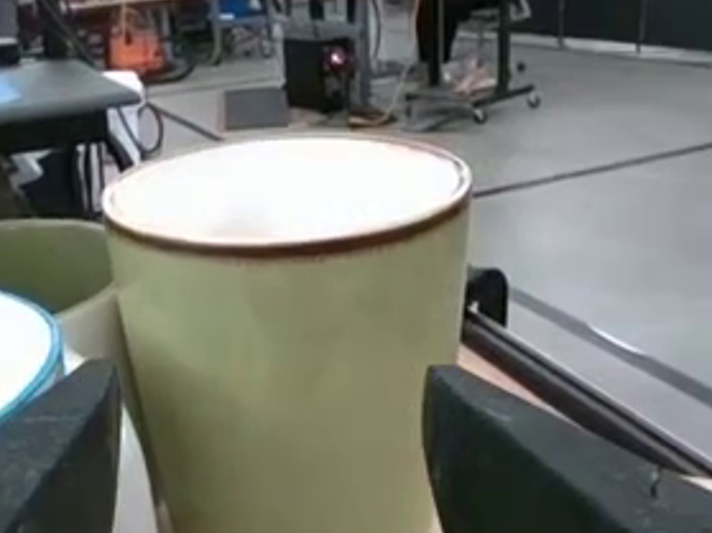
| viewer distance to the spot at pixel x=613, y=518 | 73mm. |
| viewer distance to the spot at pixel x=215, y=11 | 5279mm. |
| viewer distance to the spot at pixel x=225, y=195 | 208mm. |
